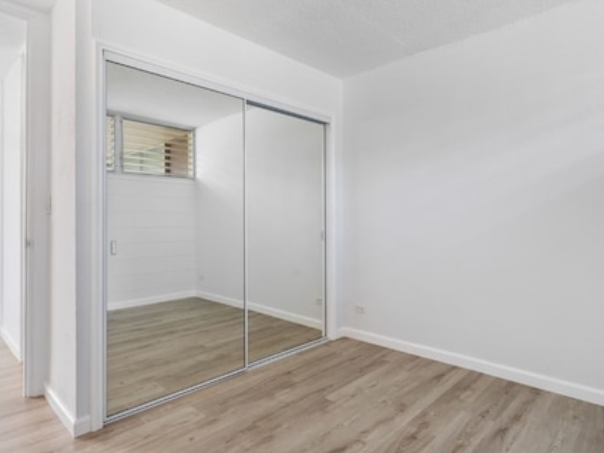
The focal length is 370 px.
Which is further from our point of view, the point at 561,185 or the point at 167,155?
the point at 167,155

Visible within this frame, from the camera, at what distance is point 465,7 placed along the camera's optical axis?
7.87ft

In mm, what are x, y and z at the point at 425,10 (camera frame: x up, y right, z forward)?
(1491, 860, 2447)

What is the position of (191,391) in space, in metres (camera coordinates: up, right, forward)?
(-1.14, -0.75, 2.73)

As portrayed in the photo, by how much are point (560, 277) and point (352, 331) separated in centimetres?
196

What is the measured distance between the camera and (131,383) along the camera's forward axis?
2759mm

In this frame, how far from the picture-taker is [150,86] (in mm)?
2643

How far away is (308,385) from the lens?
2.76 metres

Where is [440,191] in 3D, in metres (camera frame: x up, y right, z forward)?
(0.30, 1.18, 3.03)

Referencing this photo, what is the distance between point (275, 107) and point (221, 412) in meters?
2.36

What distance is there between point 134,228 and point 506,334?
2.91m

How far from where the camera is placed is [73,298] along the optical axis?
225 cm

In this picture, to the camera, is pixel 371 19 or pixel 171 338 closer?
pixel 371 19

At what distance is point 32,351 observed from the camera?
2.72 metres

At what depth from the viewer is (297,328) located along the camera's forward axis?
389 centimetres

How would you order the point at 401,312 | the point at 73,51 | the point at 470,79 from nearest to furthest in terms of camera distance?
1. the point at 73,51
2. the point at 470,79
3. the point at 401,312

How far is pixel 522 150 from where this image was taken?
257cm

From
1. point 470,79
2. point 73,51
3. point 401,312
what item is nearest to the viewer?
point 73,51

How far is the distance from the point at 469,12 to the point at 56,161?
2.94 m

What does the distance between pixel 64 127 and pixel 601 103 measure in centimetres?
337

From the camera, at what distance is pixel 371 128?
352 centimetres

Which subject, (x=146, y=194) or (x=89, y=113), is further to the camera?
(x=146, y=194)

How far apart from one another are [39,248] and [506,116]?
11.2 feet
